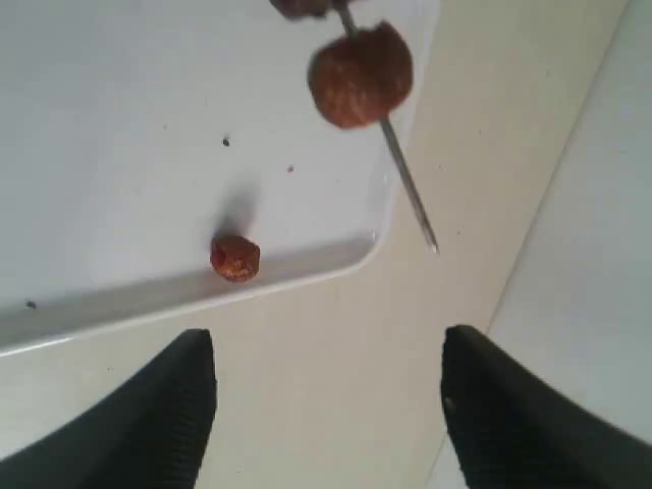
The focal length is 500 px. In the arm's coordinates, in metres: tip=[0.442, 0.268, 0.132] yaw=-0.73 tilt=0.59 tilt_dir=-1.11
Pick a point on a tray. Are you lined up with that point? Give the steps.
Tray: pixel (125, 94)
Spot straight below the gripper: (152, 144)
Offset right in the image ≈ -0.008 m
Offset up in the image ≈ 0.024 m
Image right, in the arm's axes = (cos(yaw), sin(yaw)) = (cos(-0.73), sin(-0.73)) = (0.745, -0.667)
Image up, in the arm's axes = (-sin(yaw), cos(yaw)) = (0.667, 0.745)
Move = offset right · image right + offset up · image up = -0.008 · (0.745, -0.667) + 0.024 · (0.667, 0.745) = (0.010, 0.023) m
Target = tip + move = (0.442, 0.268) + (0.010, 0.023) = (0.452, 0.291) m
Distance to move = √(0.010² + 0.023²) = 0.025 m
Lined up (within 0.02 m)? 0.025 ≥ 0.02, so no
